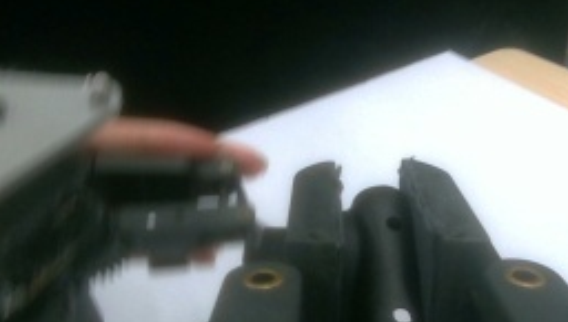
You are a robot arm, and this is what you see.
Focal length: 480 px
<question>Point (80, 101) is how far from the camera? (Unit: centimetres) Tell me briefly.</question>
<answer>The scene depth at point (80, 101) is 13.6cm.</answer>
<question>i need the depth for point (424, 87)
(Unit: centimetres) Tell me briefly.</question>
<answer>The camera's distance to point (424, 87) comes out to 52.4cm.</answer>
<question>How far away does point (185, 207) sit from the point where this was shot? (Unit: centimetres) Tell me briefly.</question>
<answer>From the viewpoint of this photo, point (185, 207) is 18.7cm away.</answer>
